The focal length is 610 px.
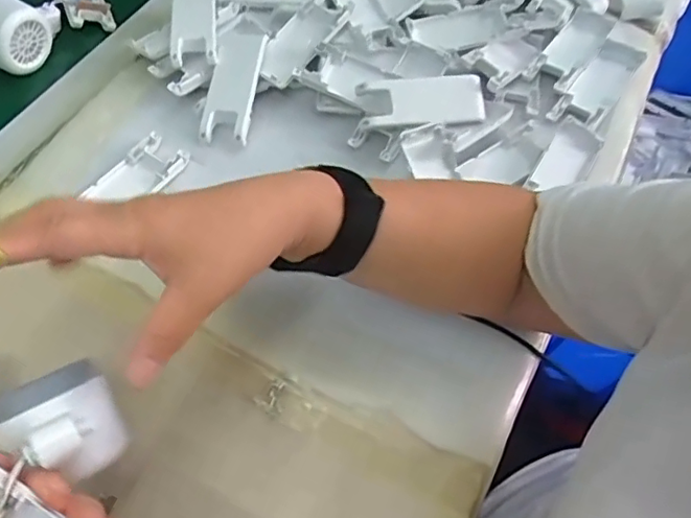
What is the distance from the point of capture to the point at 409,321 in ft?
1.379

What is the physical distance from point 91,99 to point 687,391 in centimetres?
45.4

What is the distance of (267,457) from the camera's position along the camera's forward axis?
37.1 cm

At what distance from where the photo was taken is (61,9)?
52.3 cm

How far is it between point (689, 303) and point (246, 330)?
256 millimetres

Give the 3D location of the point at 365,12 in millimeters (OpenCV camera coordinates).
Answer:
(16, -217, 535)

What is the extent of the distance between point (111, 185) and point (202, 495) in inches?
9.23

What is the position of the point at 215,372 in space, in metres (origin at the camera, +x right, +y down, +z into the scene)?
(-0.086, 0.075, 0.392)

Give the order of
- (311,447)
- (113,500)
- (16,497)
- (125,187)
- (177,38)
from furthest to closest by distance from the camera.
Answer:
(177,38) → (125,187) → (311,447) → (113,500) → (16,497)

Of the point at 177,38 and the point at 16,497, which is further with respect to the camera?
the point at 177,38

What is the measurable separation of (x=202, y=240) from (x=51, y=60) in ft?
1.192

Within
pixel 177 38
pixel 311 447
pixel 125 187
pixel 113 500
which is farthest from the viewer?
pixel 177 38

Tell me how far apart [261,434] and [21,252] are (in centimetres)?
18.9

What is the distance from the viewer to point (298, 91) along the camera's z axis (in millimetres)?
508

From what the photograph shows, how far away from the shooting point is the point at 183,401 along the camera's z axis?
379 mm

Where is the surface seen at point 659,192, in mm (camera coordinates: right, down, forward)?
(161, -34, 328)

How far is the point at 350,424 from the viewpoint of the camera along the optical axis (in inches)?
15.25

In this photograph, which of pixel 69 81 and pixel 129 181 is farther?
pixel 69 81

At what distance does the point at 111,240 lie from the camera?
10.66 inches

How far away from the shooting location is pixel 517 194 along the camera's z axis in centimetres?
38.5

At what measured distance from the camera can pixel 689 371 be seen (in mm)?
275

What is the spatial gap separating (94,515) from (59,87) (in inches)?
16.67
